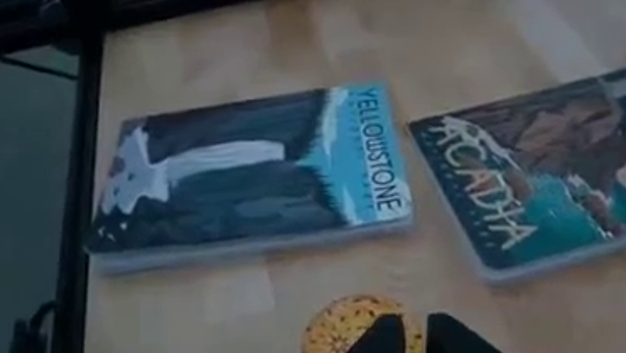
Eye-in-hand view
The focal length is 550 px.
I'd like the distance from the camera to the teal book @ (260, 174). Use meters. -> 0.397 m
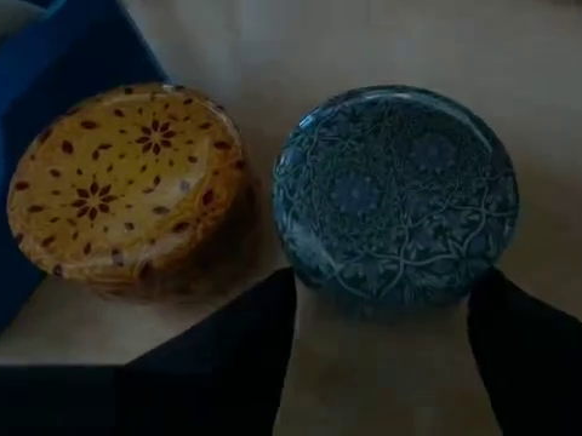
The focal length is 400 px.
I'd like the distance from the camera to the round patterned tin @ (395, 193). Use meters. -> 0.101 m
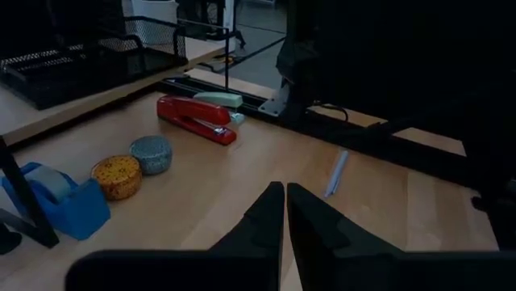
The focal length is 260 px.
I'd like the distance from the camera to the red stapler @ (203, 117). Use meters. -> 0.505 m
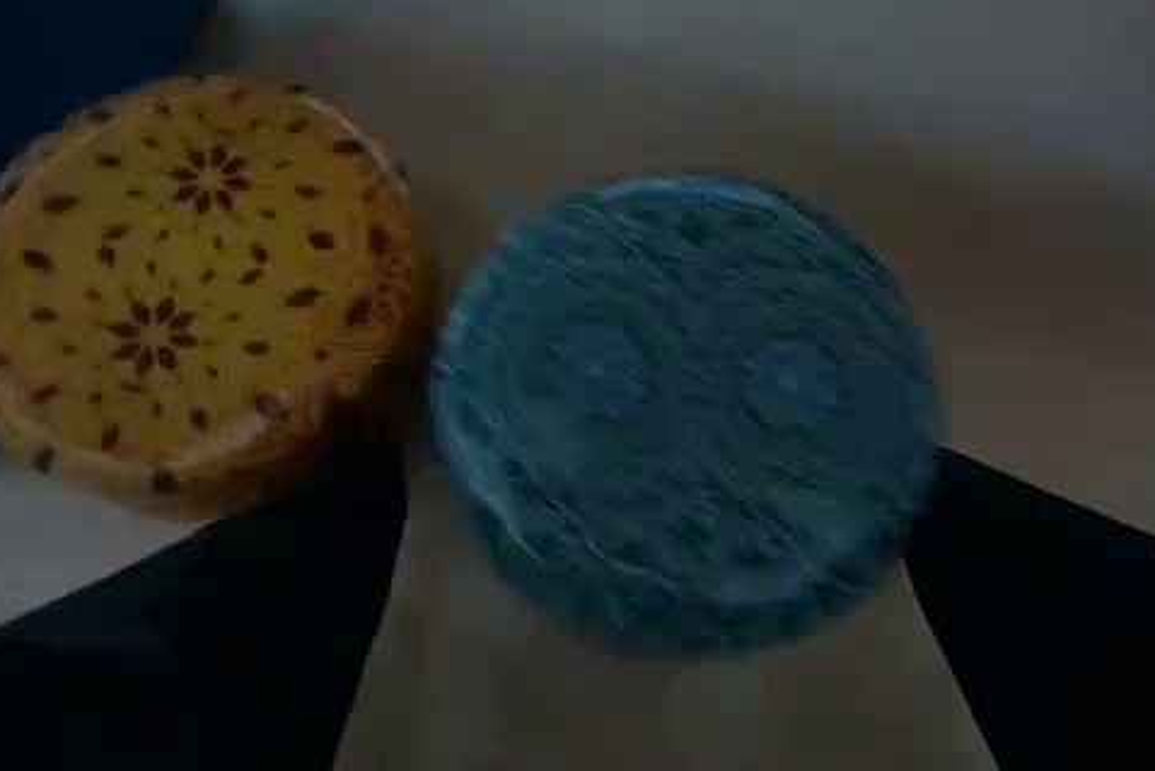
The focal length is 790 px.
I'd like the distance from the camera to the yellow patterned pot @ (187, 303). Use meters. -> 0.101 m
